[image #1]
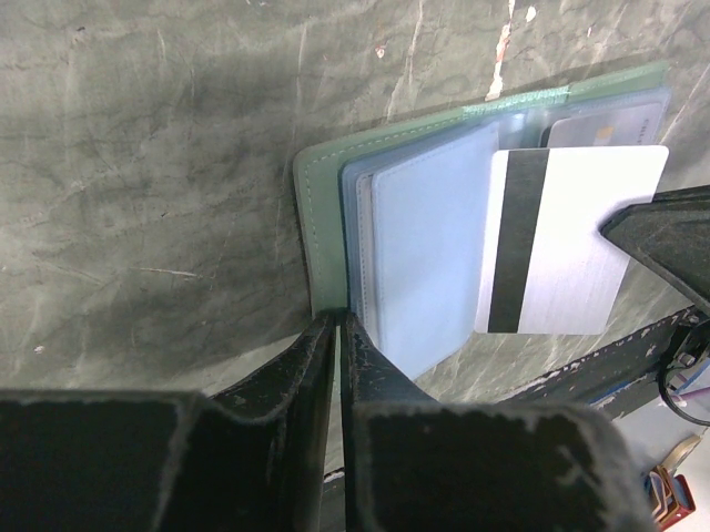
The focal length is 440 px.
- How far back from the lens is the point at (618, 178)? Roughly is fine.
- 0.14 m
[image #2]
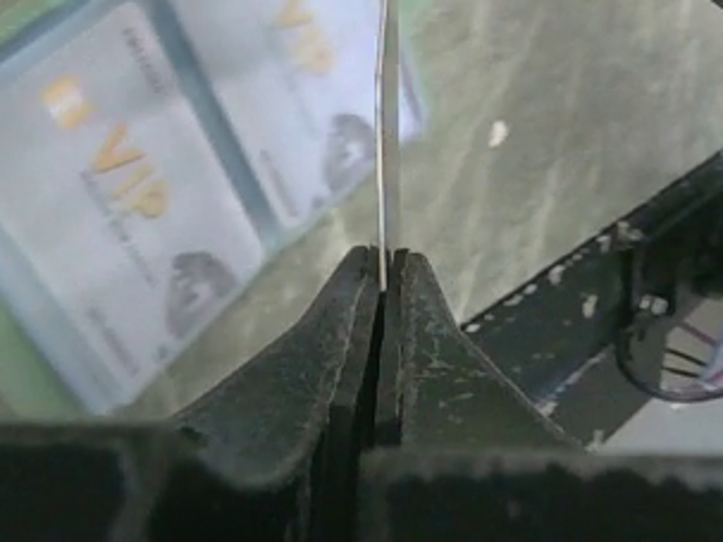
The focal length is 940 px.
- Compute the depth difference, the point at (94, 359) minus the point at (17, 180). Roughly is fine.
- 0.03 m
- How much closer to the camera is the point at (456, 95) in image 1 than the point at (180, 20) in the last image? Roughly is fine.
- 0.09 m
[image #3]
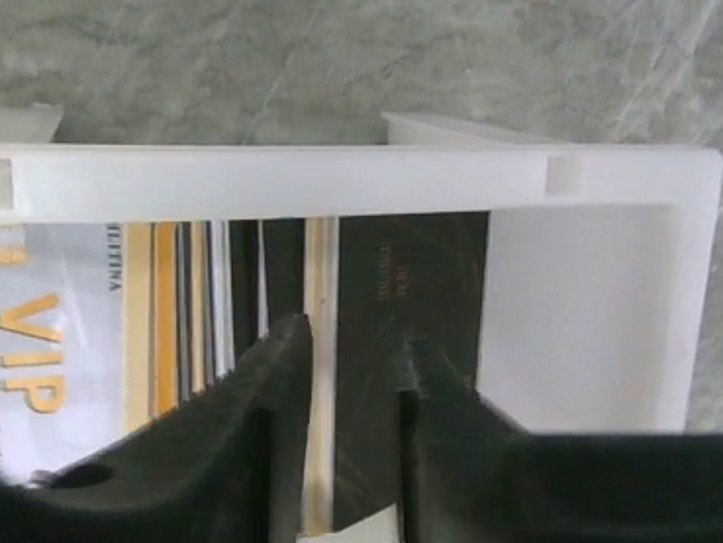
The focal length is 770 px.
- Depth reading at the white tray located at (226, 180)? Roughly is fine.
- 0.12 m
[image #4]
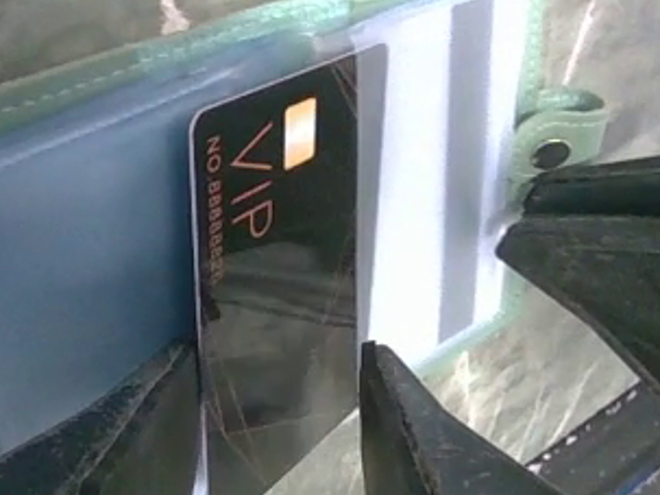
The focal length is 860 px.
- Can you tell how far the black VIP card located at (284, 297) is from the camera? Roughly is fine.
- 0.16 m
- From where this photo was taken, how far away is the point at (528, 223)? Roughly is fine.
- 0.20 m
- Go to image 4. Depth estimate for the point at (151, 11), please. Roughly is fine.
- 0.14 m
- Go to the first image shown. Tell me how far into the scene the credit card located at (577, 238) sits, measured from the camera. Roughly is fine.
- 0.16 m
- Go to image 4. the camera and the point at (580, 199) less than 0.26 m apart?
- Yes
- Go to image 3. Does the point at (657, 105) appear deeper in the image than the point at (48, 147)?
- Yes
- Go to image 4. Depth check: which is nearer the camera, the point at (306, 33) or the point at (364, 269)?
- The point at (306, 33)
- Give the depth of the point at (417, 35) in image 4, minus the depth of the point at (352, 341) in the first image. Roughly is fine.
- 0.05 m
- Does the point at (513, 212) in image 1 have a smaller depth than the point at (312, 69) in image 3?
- Yes
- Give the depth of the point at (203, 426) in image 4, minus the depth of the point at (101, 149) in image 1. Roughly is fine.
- 0.07 m
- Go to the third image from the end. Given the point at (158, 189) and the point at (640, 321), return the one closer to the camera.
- The point at (158, 189)
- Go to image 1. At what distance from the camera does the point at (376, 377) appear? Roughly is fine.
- 0.09 m
